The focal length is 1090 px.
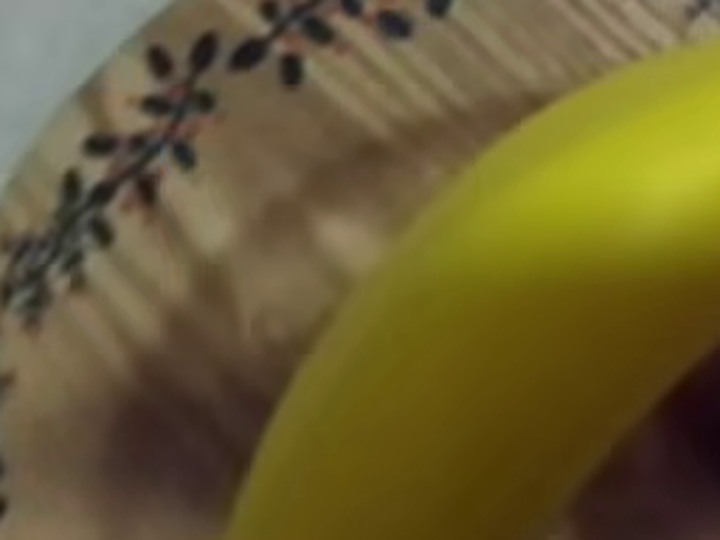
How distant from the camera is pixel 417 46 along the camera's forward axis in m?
0.236

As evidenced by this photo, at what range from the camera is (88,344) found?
0.252 m

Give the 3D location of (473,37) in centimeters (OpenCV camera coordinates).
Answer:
(2.5, -5.1, 23.3)

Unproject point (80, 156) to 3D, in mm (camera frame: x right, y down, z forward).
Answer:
(-66, -27, 251)

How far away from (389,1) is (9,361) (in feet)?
0.407

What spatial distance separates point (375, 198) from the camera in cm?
24.1

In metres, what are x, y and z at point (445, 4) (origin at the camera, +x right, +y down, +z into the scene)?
(0.019, -0.058, 0.233)

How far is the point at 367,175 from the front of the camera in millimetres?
241

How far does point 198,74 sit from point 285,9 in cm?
2.5

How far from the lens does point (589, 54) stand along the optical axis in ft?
0.745

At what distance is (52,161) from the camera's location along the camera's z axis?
0.826 ft

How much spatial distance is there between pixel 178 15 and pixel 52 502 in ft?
0.397

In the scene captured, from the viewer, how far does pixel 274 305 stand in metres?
0.247

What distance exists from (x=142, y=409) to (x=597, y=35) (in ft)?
0.440

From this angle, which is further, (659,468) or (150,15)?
(150,15)

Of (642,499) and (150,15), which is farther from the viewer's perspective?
(150,15)

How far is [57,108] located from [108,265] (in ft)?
0.132

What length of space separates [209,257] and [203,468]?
49 millimetres

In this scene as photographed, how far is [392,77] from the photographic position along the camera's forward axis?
23.7 centimetres

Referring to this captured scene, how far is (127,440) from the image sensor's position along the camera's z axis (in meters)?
0.253
